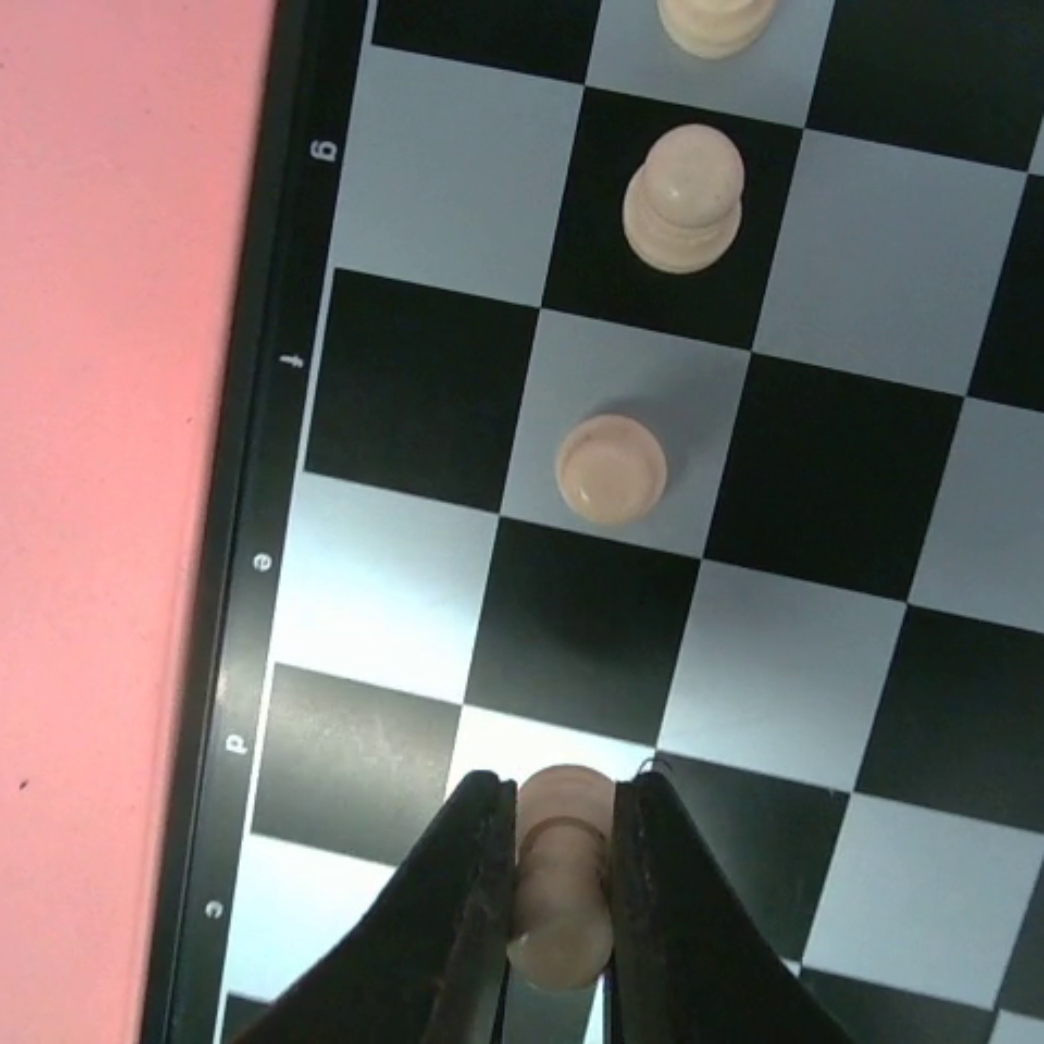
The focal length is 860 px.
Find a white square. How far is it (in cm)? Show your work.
Position in the image: (929, 890)
Edges: (826, 879), (1021, 924)
Apparent span = √((1021 − 826)² + (924 − 879)²) = 200 px
Physical span ≈ 3.2 cm
Distance = focal length × physical span ÷ apparent span = 860 × 3.2 ÷ 200 = 13.8 cm
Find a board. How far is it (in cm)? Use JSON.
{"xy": [923, 625], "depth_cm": 12.9}
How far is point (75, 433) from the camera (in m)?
0.149
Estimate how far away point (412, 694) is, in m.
0.137
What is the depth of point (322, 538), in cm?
13.4
